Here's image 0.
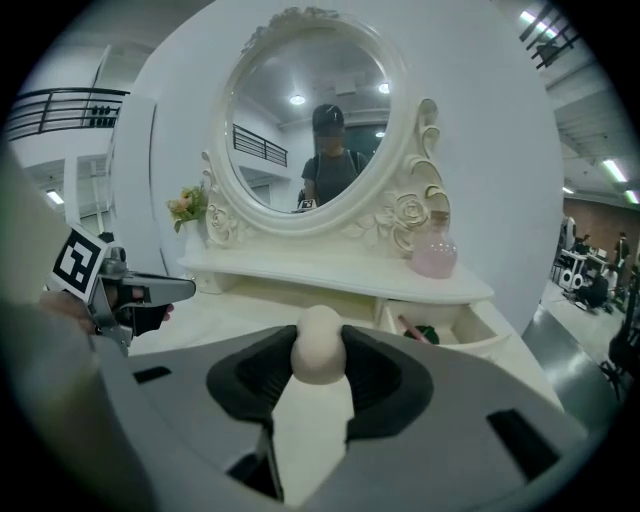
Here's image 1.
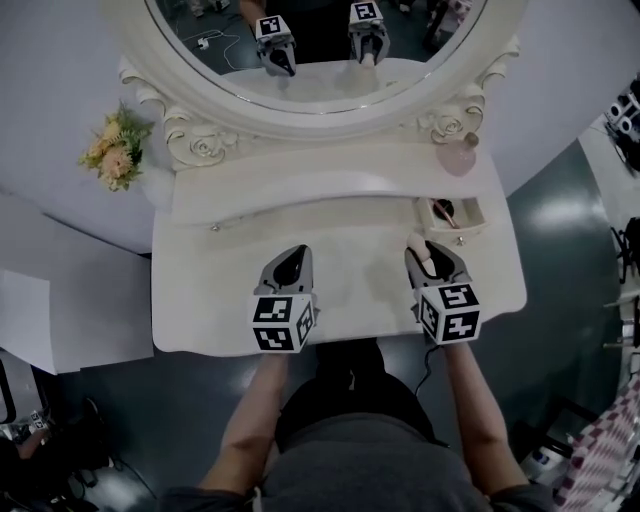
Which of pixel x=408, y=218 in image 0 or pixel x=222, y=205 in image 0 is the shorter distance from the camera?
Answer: pixel x=408, y=218 in image 0
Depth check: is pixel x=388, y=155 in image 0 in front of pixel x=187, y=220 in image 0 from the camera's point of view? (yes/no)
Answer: yes
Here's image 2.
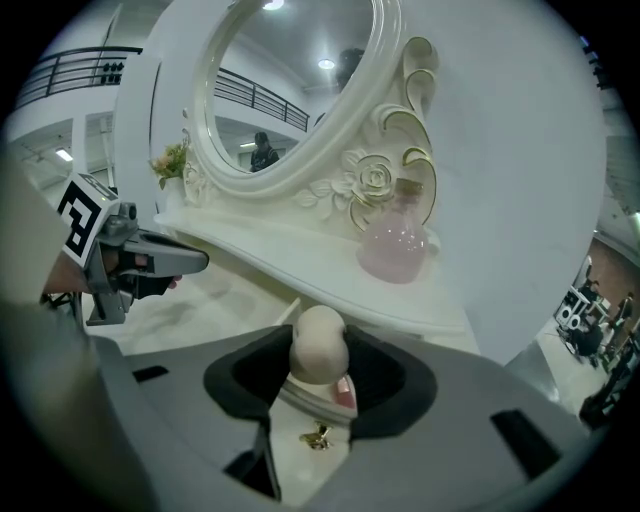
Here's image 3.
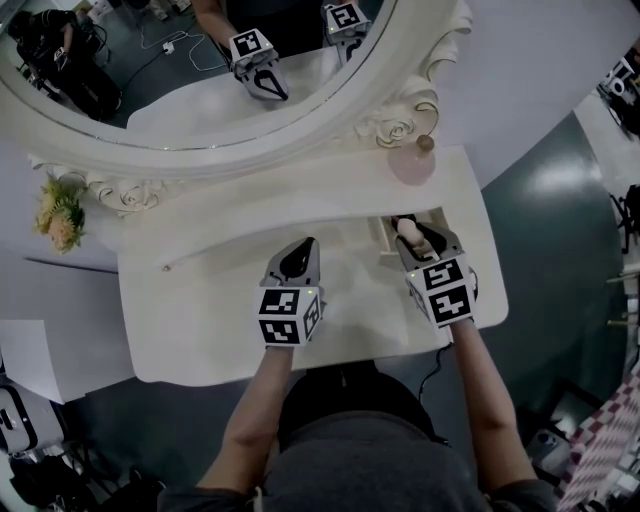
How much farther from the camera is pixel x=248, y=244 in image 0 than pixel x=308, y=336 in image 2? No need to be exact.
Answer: 315 millimetres
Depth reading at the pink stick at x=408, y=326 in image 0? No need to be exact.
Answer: ~202 millimetres
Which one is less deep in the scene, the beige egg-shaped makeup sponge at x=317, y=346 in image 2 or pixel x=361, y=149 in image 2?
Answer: the beige egg-shaped makeup sponge at x=317, y=346 in image 2
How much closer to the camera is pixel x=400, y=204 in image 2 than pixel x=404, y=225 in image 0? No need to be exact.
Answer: 116 millimetres
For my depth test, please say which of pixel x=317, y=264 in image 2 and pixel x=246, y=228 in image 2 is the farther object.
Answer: pixel x=246, y=228 in image 2
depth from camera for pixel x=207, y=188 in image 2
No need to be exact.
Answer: ~339 millimetres
